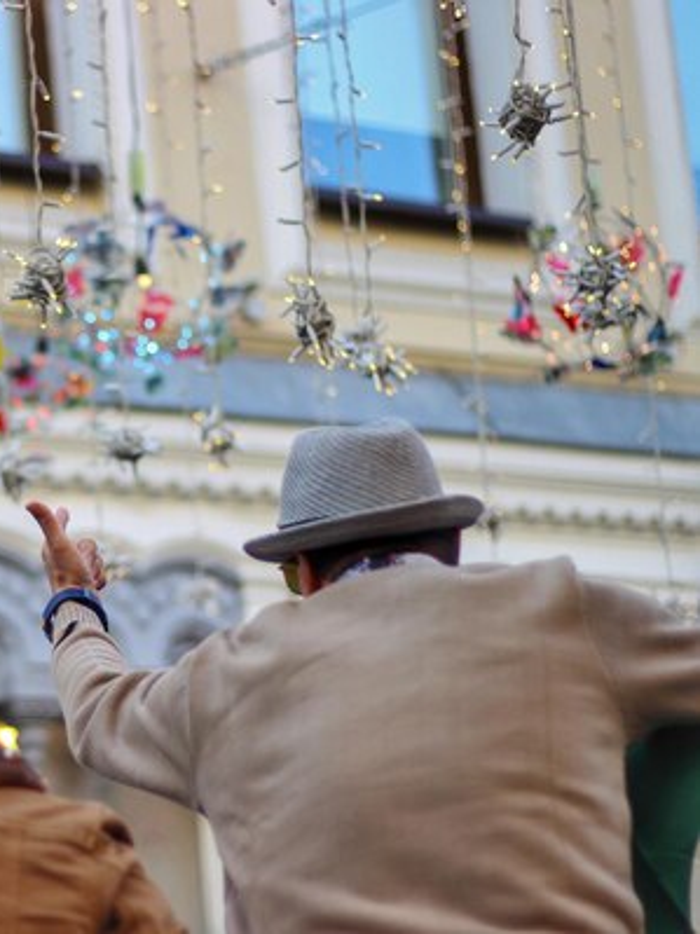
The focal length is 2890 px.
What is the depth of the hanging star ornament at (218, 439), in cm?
754.7
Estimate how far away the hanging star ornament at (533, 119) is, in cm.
534.0
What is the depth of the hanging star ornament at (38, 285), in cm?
531.2
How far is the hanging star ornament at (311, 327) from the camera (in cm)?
576.2
